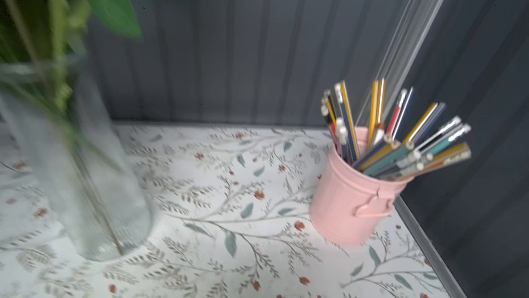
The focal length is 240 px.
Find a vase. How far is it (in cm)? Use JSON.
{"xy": [68, 139], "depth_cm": 19.7}
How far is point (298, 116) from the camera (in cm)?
52.2
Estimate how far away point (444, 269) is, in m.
0.327
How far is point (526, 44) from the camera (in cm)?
27.9
